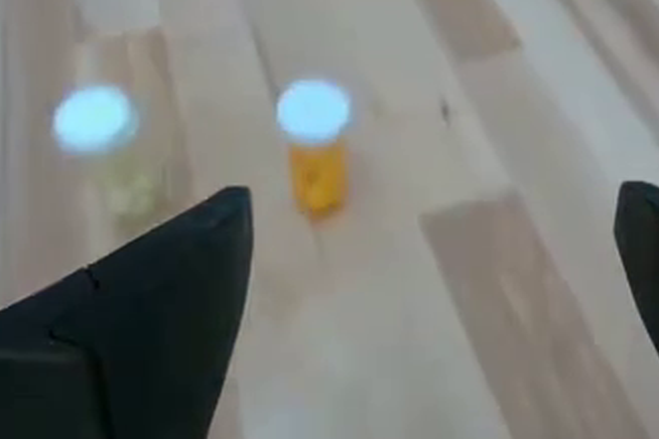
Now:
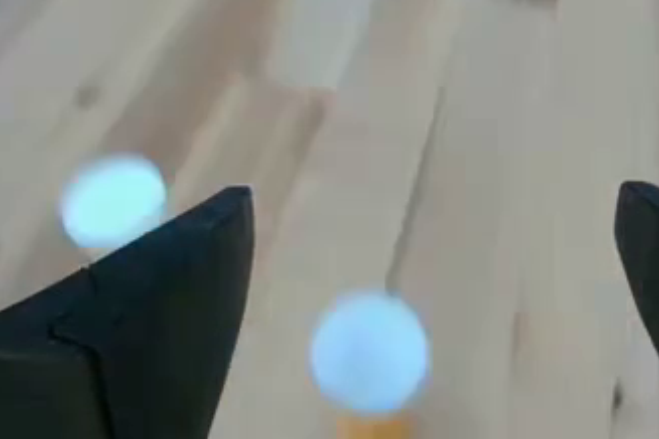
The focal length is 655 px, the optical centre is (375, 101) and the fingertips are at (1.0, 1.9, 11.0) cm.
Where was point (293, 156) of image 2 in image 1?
[160, 79]
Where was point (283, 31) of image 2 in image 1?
out of view
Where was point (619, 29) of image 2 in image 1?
out of view
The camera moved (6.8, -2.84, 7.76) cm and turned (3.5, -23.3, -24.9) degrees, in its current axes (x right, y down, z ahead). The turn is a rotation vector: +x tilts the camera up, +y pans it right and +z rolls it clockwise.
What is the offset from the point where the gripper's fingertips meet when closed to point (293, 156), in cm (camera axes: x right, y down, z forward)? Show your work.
Same point in image 1: (160, 79)
Lens distortion: small
With the camera's turn undone = (160, 79) rotated by (-3.5, 23.3, 24.9) degrees = (445, 90)
Parallax in x = 445 - 293 = 152 px
Pixels from centre = 445 - 375 = 70 px
Depth = (focal length × move right - pixels from centre × move ahead) / parallax = (655 × 6.8 - 70 × 7.76) / 152 = (4454 - 543.2) / 152 = 3910.8 / 152 = 25.7 cm
Right of the camera = (x - centre x) × depth / focal length = (293 - 375) × 25.7 / 655 = -3.2 cm
Down from the camera = (y - centre y) × depth / focal length = (156 - 101) × 25.7 / 655 = 2.2 cm
Offset = (right, down, depth) - fingertips = (-3.2, 2.2, 25.7) - (1.0, 1.9, 11.0) = (-4.2, 0.3, 14.7) cm
Between the fingers? no
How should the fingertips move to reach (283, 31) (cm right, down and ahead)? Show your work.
Same point in image 1: out of view, so can't triangulate
Depth by eye ≈ 30.4 cm
Right of the camera = (x - centre x) × depth / focal length = (283 - 375) × 30.4 / 655 = -4.3 cm
Down from the camera = (y - centre y) × depth / focal length = (31 - 101) × 30.4 / 655 = -3.2 cm
Offset = (right, down, depth) - fingertips = (-4.3, -3.2, 30.4) - (1.0, 1.9, 11.0) = (-5.3, -5.1, 19.4) cm
Between the fingers? no
